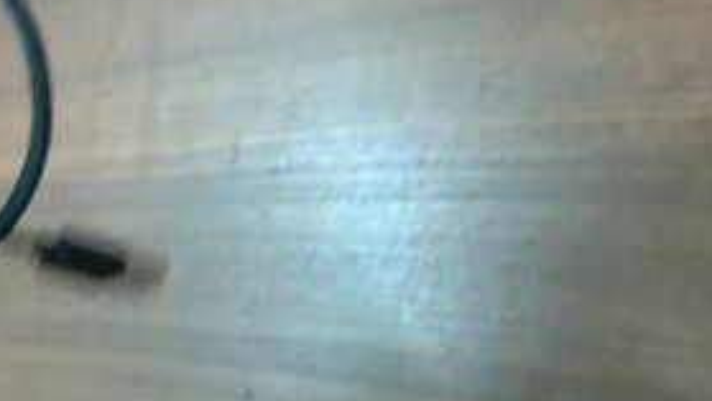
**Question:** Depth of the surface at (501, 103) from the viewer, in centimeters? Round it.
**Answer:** 27cm

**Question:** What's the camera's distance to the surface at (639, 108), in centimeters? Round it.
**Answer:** 24cm

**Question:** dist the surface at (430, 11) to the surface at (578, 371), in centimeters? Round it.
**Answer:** 14cm

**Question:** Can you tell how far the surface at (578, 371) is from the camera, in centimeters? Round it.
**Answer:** 24cm

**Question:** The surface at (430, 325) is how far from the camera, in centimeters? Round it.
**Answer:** 27cm

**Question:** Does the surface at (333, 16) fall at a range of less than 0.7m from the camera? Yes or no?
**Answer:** yes

